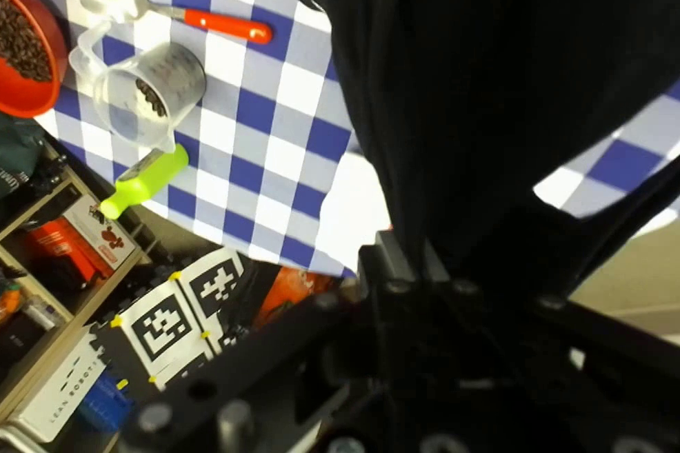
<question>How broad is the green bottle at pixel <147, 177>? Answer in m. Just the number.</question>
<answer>0.038</answer>
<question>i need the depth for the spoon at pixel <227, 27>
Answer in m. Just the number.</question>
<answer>0.460</answer>
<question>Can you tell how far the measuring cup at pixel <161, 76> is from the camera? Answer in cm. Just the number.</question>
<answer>45.4</answer>
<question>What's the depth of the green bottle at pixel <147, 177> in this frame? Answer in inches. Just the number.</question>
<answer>21.0</answer>
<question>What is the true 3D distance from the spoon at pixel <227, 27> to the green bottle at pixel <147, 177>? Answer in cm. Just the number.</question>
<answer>18.0</answer>
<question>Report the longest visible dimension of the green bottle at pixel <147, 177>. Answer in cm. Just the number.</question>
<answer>11.9</answer>
